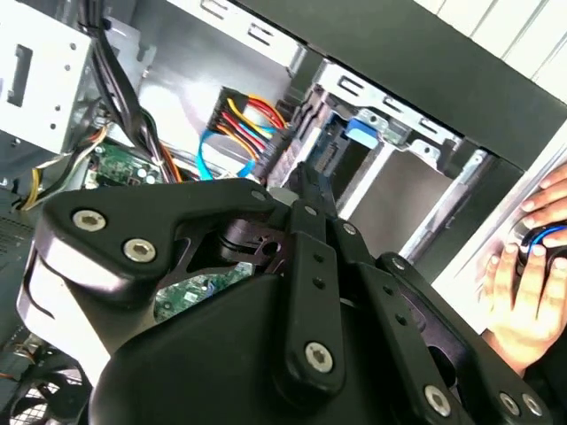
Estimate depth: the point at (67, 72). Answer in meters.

I'd estimate 0.161m.

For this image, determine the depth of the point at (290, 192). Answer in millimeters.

The camera is 138mm from the point at (290, 192).

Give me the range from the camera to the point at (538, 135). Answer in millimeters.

Close to 172mm.

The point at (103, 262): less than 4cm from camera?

No.

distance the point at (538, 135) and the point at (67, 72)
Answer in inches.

Just about 9.0in.

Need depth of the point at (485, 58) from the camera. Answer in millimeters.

I'd estimate 156mm.

